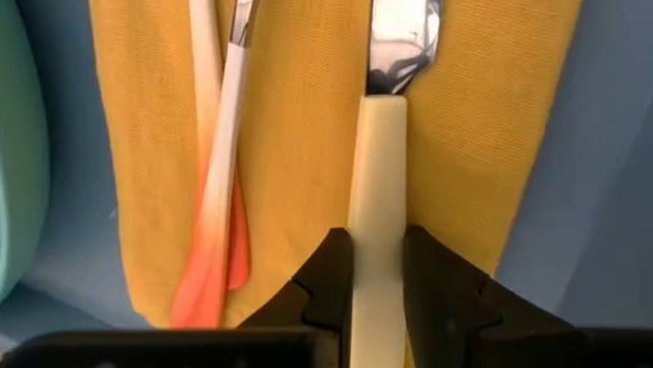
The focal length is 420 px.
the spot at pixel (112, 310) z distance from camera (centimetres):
17.8
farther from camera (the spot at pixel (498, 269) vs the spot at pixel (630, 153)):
spot at pixel (498, 269)
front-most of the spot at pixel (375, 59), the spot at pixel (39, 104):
spot at pixel (375, 59)
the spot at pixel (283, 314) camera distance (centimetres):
6.2
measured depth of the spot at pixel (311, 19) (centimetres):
9.0
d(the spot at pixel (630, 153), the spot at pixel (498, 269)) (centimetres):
4.0
